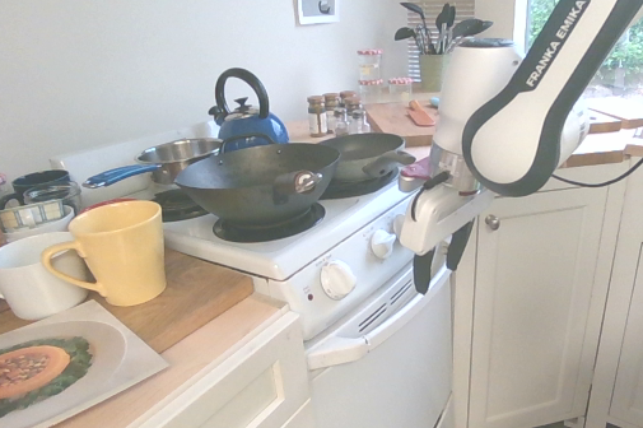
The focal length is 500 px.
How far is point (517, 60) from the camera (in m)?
0.566
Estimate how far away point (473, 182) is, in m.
0.636
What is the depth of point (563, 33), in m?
0.442
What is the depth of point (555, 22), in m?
0.445
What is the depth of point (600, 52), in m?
0.435
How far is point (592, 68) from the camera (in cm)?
44.2
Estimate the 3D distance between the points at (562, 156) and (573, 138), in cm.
3.7
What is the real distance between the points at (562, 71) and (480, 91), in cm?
13.4
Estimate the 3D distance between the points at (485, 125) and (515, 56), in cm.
12.3
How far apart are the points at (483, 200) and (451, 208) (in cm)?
9.5
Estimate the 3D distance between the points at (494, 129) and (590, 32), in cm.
11.6
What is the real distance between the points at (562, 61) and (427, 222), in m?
0.246
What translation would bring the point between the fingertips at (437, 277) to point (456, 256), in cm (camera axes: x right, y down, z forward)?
3.1, -3.0, 1.4
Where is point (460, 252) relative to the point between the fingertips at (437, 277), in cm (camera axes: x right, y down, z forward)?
3.6, -3.6, 0.7
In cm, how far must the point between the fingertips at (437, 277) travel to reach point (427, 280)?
5.9
